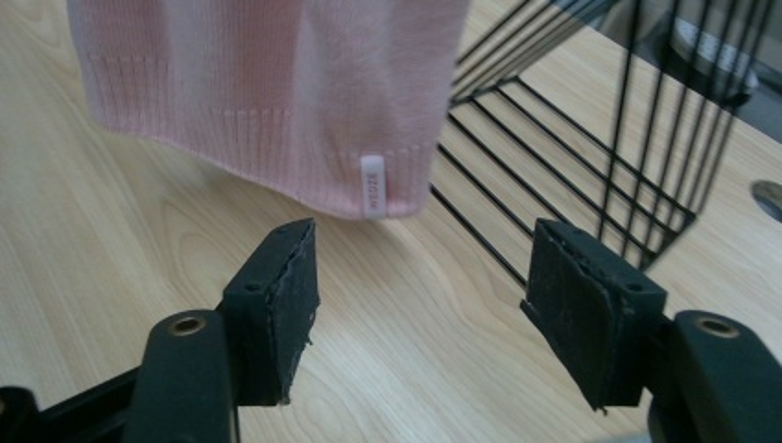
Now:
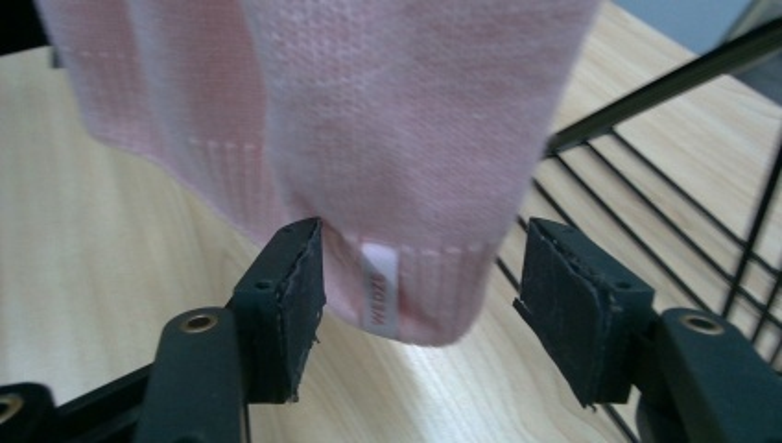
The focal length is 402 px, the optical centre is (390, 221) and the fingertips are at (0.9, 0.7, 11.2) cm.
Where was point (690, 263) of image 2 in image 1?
[589, 181]
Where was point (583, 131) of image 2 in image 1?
[492, 78]
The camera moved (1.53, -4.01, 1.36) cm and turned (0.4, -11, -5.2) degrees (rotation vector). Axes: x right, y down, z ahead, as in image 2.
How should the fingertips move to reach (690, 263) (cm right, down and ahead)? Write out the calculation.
Same point in image 1: (589, 181)
Lens distortion: small
With the camera's turn undone = (589, 181) rotated by (-0.4, 11, 5.2) degrees = (700, 203)
Disparity in y = 203 - 263 = -60 px
Pixels from centre = 203 - 221 = -18 px
Depth = (focal length * move down - pixels from centre * move ahead) / disparity = (402 * (-4.01) - (-18) * 1.36) / (-60) = (-1612.02 - (-24.48)) / (-60) = -1587.54 / (-60) = 26.5 cm
Right of the camera ~ 20.0 cm
Down from the camera ~ 2.8 cm
From the fingertips = (right, down, depth) - fingertips = (20.0, 2.8, 26.5) - (0.9, 0.7, 11.2) = (19.1, 2.1, 15.3) cm
Between the fingers? no
